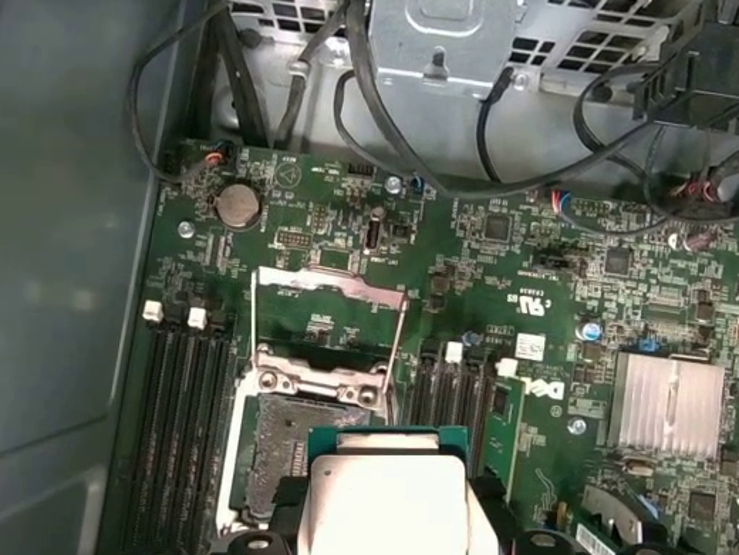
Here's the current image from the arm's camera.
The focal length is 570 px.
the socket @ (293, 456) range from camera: 25.6 cm.
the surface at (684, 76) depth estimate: 19.9 cm.
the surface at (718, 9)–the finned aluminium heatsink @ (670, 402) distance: 16.0 cm.
